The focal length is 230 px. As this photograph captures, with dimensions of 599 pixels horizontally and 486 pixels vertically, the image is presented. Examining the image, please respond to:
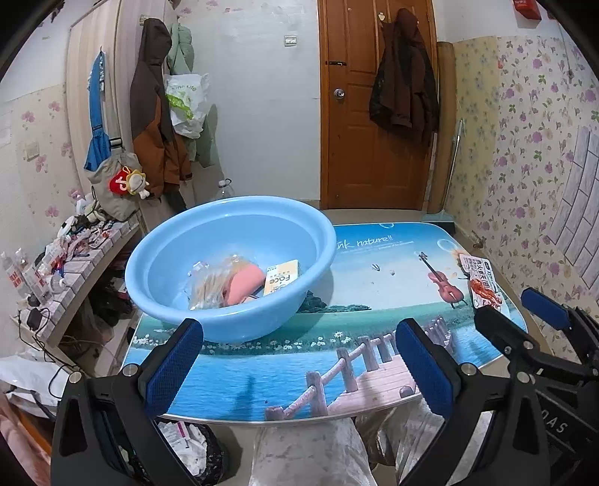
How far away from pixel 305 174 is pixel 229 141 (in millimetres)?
611

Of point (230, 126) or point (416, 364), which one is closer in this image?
point (416, 364)

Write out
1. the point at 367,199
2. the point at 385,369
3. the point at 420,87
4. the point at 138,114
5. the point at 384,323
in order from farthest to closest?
the point at 367,199 > the point at 420,87 > the point at 138,114 > the point at 384,323 > the point at 385,369

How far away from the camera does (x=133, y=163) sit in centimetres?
78.2

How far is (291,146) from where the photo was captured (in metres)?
1.506

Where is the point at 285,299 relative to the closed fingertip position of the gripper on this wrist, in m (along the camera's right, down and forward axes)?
(-0.010, 0.001, 0.047)

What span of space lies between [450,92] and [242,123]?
1.541m

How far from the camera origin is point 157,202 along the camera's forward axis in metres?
1.090

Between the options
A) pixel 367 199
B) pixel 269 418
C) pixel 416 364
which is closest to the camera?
pixel 416 364

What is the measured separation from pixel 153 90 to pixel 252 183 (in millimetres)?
1049

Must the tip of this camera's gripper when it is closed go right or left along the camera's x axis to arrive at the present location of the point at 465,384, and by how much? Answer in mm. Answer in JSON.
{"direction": "right", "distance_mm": 56}

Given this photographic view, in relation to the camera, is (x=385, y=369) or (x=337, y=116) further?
(x=337, y=116)

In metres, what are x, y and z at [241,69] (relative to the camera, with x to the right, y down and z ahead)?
(-0.384, -1.234, 1.144)

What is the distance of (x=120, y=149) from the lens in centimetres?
71.9

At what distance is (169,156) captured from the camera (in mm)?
920

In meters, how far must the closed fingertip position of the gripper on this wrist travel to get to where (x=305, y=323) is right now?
0.151

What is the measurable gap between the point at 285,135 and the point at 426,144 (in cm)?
109.0

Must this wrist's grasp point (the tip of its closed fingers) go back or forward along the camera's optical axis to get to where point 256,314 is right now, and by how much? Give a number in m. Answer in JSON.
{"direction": "forward", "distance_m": 0.038}

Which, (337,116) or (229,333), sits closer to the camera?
(229,333)

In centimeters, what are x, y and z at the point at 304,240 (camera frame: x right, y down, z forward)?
(0.8, -1.8, 31.8)

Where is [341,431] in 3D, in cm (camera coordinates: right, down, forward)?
(4.8, 20.0, 19.8)

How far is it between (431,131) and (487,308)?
5.673 ft

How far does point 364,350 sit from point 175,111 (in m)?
1.195

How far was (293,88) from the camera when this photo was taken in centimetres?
125.3

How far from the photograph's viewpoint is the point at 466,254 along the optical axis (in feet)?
1.249

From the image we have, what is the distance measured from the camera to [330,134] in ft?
4.747

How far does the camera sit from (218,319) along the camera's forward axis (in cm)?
16.0
